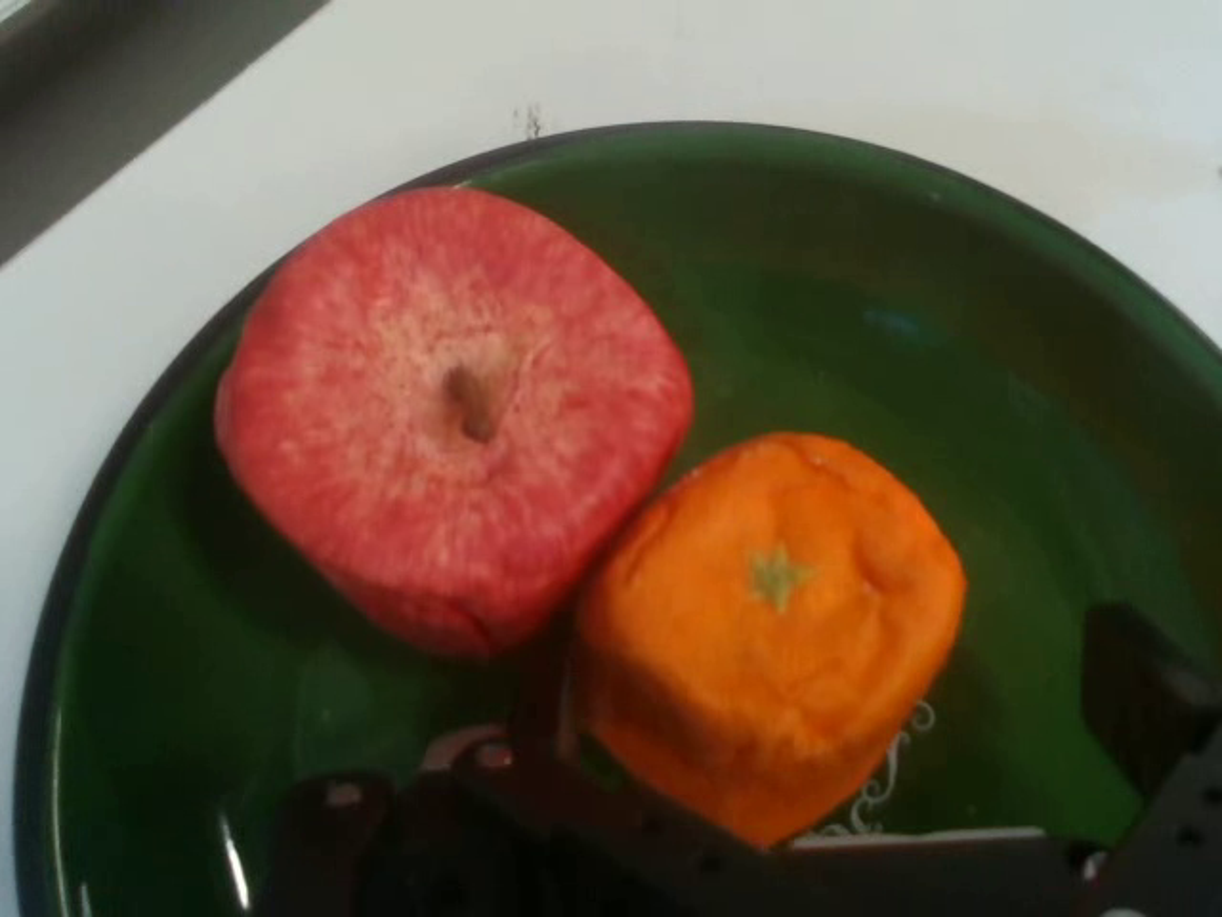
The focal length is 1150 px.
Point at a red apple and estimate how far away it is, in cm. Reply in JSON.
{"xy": [457, 442], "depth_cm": 17.0}
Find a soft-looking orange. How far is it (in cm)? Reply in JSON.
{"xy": [772, 619], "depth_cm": 16.8}
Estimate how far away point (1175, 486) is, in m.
0.218
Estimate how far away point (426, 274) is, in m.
0.178
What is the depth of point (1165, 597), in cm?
21.7
